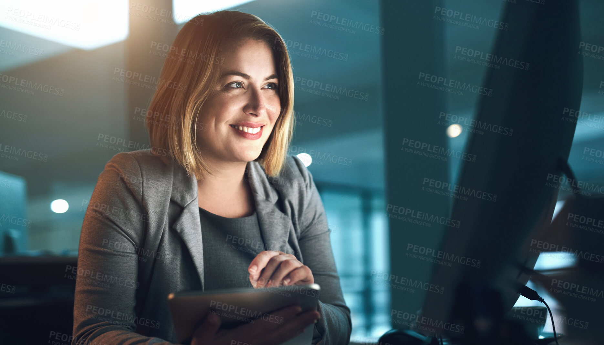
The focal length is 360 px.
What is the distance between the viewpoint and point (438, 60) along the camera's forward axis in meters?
2.16

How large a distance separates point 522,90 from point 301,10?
1.90 meters

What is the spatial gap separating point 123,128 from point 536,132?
10.6 ft

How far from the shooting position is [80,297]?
39.9 inches

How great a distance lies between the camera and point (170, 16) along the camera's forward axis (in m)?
3.25

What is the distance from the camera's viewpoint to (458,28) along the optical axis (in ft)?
6.93

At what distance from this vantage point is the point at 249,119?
129 cm

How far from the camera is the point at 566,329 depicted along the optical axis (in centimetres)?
105

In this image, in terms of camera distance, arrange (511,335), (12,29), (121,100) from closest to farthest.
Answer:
(511,335)
(12,29)
(121,100)

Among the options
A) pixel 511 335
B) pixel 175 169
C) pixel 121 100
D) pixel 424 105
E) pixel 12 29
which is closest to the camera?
pixel 511 335

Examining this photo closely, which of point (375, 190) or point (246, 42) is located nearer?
point (246, 42)

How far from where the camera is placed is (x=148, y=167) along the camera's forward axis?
1.20m

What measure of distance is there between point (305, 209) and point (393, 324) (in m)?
1.29

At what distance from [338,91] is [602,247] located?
5.70ft

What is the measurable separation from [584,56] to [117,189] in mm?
1631

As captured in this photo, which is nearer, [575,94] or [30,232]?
[575,94]

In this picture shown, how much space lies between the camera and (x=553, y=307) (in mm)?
1110

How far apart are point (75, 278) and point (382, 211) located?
67.2 inches

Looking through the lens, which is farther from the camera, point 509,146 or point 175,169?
point 175,169

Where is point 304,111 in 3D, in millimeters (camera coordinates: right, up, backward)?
(18, 450, -2619)

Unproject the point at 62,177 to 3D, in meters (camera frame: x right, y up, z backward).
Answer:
(-1.95, -0.04, -2.91)

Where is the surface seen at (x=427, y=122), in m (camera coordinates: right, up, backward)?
(0.77, 0.31, -2.18)

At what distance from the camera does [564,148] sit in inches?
39.8
